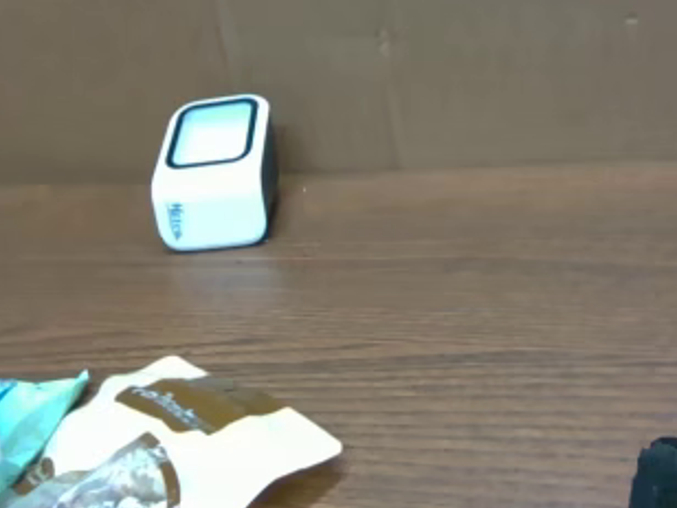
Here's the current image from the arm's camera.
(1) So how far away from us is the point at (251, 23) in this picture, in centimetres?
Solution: 62.3 centimetres
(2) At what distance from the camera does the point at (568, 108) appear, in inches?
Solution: 23.1 inches
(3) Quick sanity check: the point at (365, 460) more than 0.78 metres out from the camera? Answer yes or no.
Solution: no
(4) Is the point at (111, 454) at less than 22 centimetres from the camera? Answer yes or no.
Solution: no
